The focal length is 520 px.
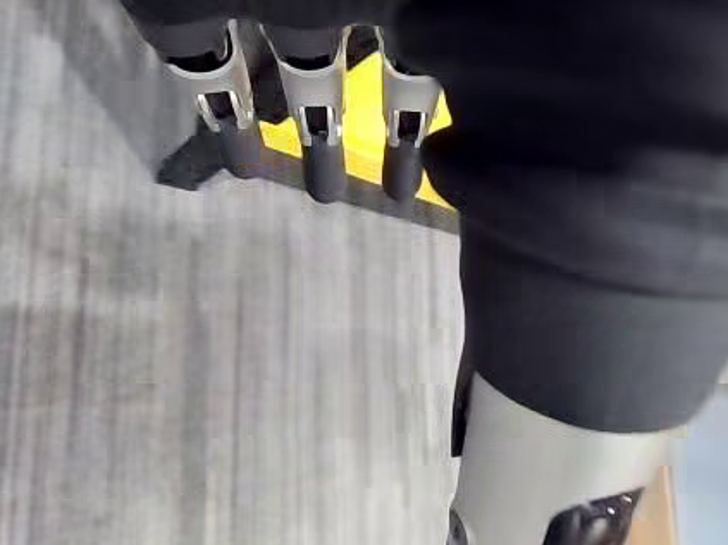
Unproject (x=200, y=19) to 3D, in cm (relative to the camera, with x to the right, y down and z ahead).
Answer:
(-2.3, -3.6, 7.7)

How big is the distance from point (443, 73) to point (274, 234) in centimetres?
73.0

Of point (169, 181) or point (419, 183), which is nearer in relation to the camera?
point (419, 183)

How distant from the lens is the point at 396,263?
90.9 centimetres

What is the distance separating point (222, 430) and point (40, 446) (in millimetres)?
188

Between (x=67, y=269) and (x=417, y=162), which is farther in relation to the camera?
(x=67, y=269)

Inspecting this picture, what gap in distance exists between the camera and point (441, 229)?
99.9cm

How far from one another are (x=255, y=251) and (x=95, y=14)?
0.341 meters

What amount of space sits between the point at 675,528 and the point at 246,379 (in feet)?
3.097

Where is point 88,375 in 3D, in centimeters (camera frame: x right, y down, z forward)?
(-29.4, 11.2, 60.5)

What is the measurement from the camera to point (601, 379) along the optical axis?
53 mm

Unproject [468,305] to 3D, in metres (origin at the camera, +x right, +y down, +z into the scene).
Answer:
(0.012, 0.004, 0.060)

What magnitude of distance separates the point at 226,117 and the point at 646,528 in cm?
126.3

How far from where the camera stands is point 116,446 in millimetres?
611

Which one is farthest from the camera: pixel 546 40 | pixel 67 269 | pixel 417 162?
pixel 67 269

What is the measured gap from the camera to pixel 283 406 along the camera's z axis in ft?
2.423

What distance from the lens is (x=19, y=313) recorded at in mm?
578

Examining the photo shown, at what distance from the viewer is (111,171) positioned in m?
0.651

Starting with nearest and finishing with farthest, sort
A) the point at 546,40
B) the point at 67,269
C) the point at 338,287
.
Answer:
the point at 546,40 → the point at 67,269 → the point at 338,287

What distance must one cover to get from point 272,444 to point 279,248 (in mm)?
270

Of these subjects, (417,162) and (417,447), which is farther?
(417,447)

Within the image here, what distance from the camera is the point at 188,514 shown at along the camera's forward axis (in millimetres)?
644

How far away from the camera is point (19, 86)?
0.608 meters
